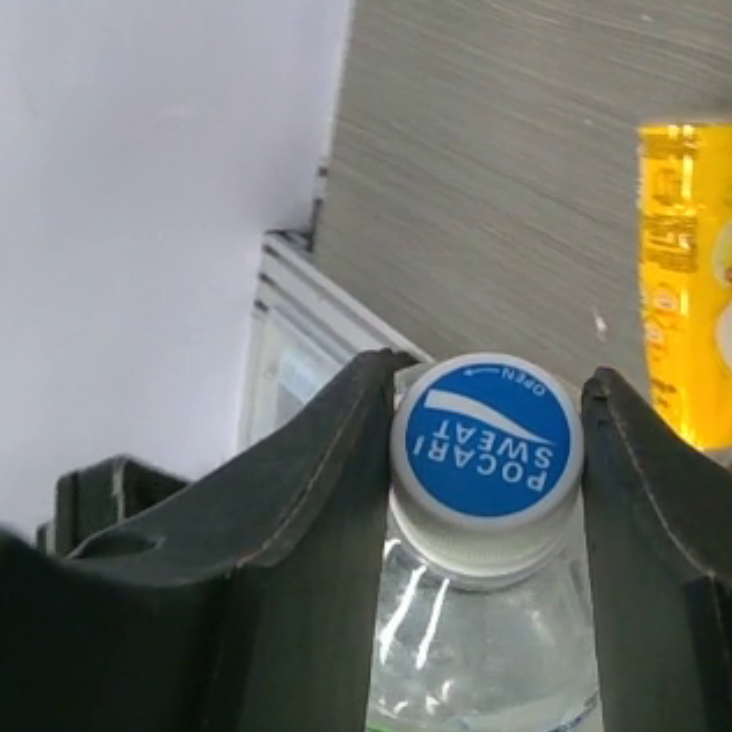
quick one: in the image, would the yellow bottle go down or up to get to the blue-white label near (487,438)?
down
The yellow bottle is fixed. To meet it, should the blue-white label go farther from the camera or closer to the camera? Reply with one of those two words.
farther
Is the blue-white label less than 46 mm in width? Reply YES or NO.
YES
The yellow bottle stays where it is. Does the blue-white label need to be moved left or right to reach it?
right
